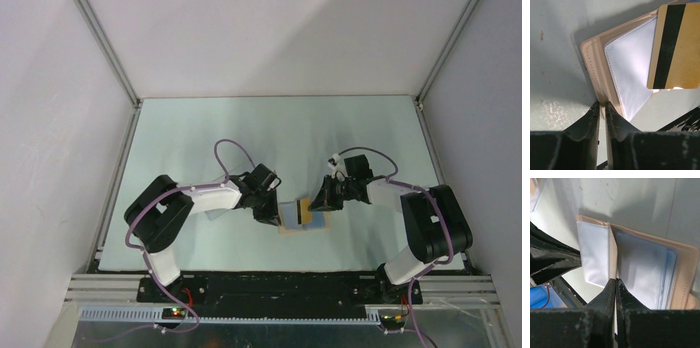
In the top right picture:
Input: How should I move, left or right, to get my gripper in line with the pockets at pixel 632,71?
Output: right
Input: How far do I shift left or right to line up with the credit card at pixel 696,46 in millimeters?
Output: 82 to the right
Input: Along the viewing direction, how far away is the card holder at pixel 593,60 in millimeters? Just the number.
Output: 113
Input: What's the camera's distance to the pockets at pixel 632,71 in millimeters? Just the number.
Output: 139
